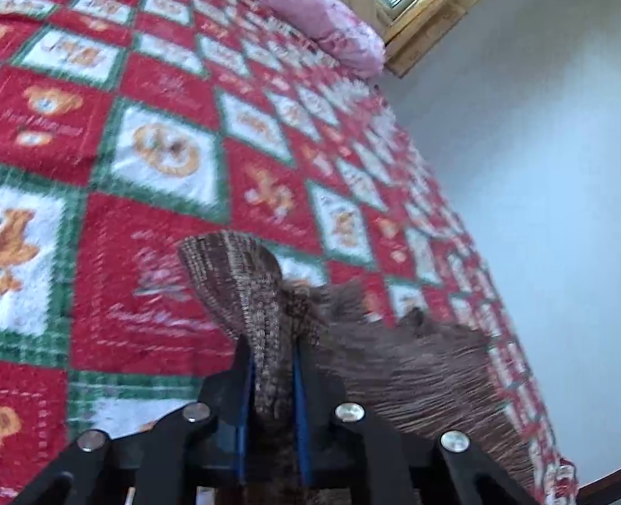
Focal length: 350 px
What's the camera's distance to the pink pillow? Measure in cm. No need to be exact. 103 cm.
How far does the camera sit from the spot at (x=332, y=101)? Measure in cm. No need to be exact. 64 cm.
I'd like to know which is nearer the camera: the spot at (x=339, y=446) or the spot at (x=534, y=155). The spot at (x=339, y=446).
